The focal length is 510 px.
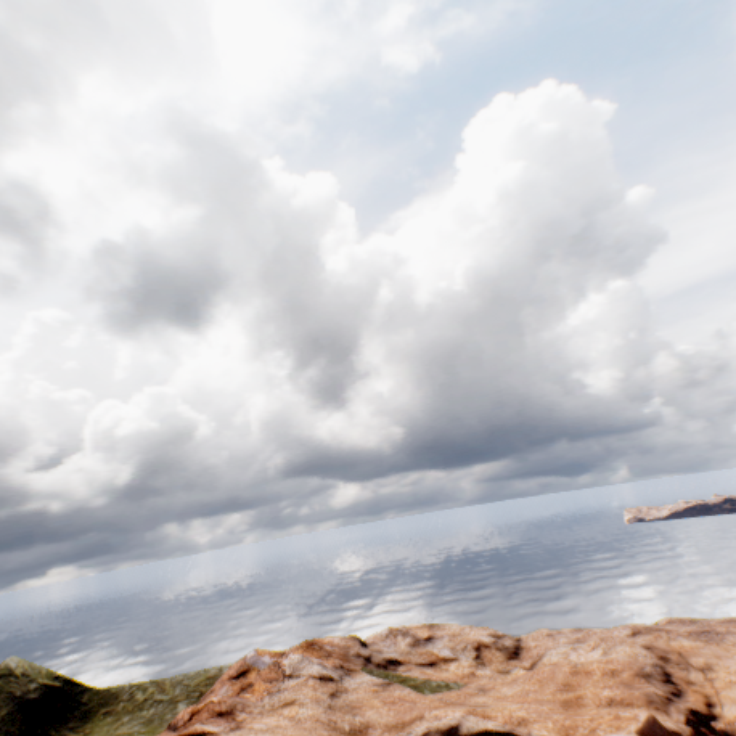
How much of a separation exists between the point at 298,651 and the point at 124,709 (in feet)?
34.6

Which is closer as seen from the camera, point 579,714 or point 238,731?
point 238,731

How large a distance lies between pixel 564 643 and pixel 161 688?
31060mm

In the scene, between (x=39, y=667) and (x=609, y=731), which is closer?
(x=609, y=731)

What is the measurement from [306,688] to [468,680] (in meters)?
15.3

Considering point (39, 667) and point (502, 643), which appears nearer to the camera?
point (39, 667)

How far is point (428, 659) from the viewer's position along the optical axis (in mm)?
36309

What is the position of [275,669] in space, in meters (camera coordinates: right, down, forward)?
(-5.00, 16.23, 25.12)

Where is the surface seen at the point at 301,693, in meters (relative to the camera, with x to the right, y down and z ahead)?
(-3.25, 15.64, 22.43)

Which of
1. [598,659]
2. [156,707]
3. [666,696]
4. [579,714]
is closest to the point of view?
[579,714]

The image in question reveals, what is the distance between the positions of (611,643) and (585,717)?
18.6m

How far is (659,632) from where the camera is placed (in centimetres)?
4048

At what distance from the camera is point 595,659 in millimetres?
35346

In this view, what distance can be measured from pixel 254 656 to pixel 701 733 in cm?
2316

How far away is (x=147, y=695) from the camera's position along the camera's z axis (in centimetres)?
2726

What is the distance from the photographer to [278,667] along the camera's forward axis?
25.3 m

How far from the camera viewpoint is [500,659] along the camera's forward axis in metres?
38.4

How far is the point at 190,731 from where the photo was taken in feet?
58.3

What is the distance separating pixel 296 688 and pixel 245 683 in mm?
3940

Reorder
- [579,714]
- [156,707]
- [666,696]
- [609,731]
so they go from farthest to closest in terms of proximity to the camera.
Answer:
[666,696] → [156,707] → [579,714] → [609,731]

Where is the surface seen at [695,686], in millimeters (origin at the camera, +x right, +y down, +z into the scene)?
(20184, 20340, 32113)

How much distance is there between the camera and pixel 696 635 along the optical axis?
40749 mm

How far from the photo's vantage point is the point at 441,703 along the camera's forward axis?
80.6 ft
